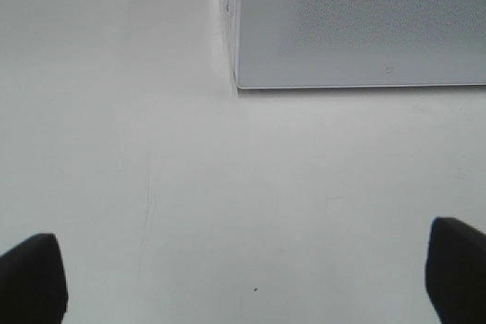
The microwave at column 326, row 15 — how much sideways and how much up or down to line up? 83mm to the right and 31mm up, roughly.
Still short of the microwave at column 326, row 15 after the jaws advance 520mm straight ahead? No.
